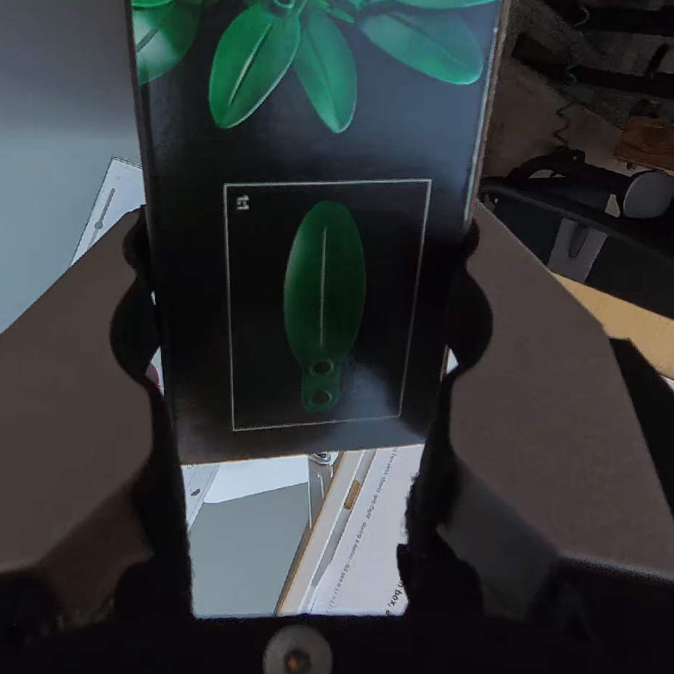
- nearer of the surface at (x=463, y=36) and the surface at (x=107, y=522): the surface at (x=107, y=522)
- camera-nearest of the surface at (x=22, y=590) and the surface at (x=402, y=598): the surface at (x=22, y=590)
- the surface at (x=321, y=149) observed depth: 0.10 meters
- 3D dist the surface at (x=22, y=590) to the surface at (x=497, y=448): 0.06 meters
